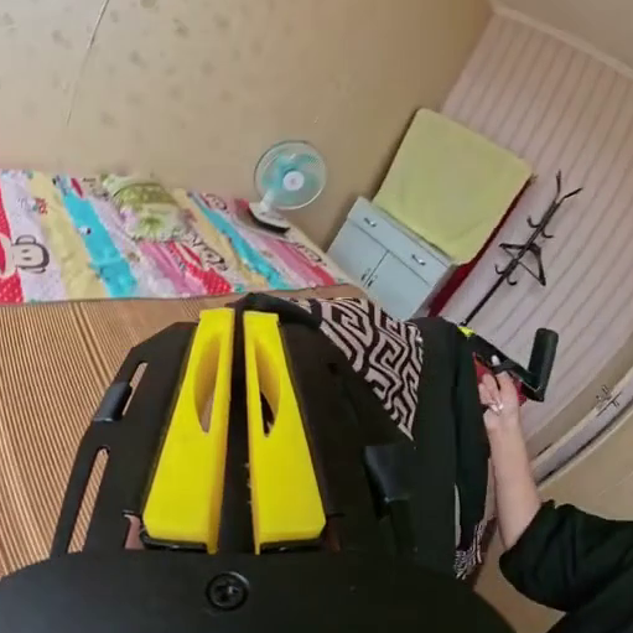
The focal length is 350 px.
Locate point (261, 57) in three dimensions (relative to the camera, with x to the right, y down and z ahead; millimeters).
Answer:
(-232, -1399, 1580)

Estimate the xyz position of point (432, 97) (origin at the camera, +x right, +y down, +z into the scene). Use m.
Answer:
(1.143, -1.969, 2.802)

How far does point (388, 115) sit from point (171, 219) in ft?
6.928

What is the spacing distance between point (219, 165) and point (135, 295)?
1241 millimetres

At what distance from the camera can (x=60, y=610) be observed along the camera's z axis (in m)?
0.033

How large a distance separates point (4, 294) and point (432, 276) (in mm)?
2611

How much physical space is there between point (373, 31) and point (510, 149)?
1.589m

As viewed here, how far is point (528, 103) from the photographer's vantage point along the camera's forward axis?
2524 millimetres

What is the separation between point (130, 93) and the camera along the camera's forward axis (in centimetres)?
124.3

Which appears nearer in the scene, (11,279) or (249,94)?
(11,279)

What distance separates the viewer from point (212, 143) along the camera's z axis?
1747 mm

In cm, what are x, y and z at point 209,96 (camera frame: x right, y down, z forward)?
(-50.3, -114.6, 154.2)

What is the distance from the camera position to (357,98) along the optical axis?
7.423 ft

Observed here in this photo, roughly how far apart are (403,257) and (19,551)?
2.833 meters

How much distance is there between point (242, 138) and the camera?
186.4 cm

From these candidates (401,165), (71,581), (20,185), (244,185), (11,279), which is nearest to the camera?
(71,581)

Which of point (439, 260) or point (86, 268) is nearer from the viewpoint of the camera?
point (86, 268)

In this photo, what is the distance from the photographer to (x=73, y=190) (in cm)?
119.9

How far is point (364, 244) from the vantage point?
299.1 centimetres

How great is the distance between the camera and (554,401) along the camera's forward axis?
280.2cm

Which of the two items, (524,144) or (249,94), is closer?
(249,94)

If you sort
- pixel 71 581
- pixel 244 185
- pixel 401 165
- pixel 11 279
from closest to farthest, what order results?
pixel 71 581 < pixel 11 279 < pixel 244 185 < pixel 401 165

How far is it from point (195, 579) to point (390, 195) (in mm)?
3280
